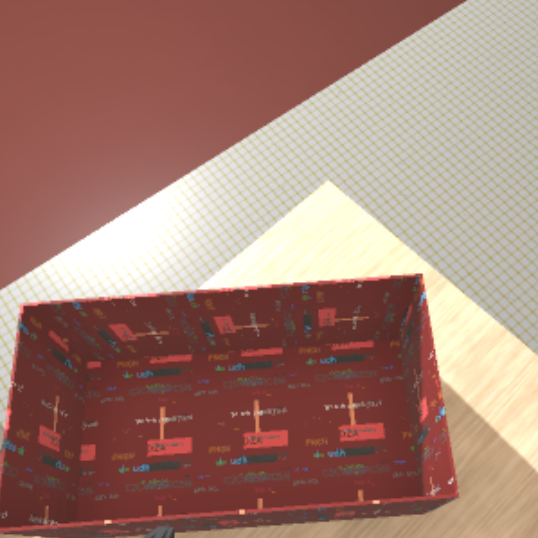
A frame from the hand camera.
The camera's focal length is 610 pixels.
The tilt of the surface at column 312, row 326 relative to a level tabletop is 90°.
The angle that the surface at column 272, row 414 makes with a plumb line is 90°.
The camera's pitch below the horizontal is 63°.
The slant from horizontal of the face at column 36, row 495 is 90°.
